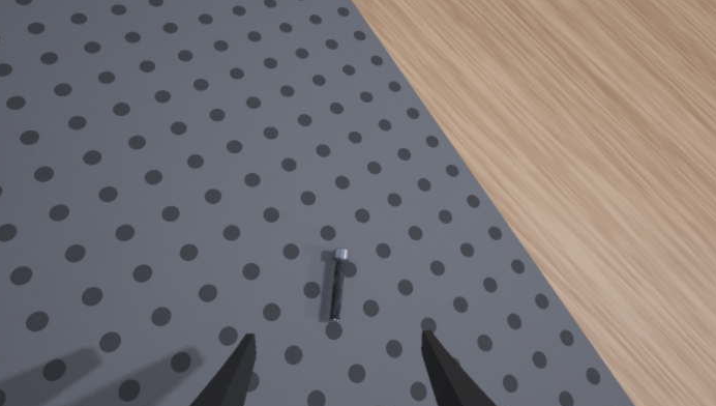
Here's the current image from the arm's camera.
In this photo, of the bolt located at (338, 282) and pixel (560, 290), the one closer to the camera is the bolt located at (338, 282).
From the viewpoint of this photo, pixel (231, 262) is 19.4 cm away.
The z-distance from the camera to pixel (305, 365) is 18.5 cm.
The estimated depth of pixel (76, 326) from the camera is 16.4 cm.
